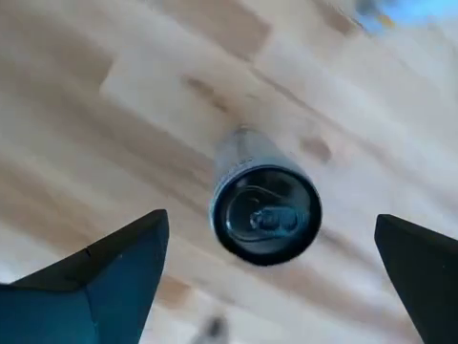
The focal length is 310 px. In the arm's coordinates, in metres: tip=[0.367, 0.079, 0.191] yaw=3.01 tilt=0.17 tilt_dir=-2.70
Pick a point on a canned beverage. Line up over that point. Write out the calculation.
Canned beverage: at (266, 215)
Spot straight below the gripper: (260, 187)
Offset right in the picture ~ 0.003 m
Offset up in the picture ~ -0.014 m
Picture right, in the arm's axes = (cos(yaw), sin(yaw)) = (cos(3.01), sin(3.01)) = (-0.991, 0.131)
Picture up, in the arm's axes = (-sin(yaw), cos(yaw)) = (-0.131, -0.991)
Move = offset right * picture right + offset up * picture up = 0.003 * (-0.991, 0.131) + (-0.014) * (-0.131, -0.991) = (-0.001, 0.014) m
New position = tip + move = (0.367, 0.079) + (-0.001, 0.014) = (0.366, 0.093) m
Distance to move = sqrt((-0.001)**2 + 0.014**2) = 0.014 m
Lined up to begin with (within 0.02 m)? 0.014 < 0.02, so yes
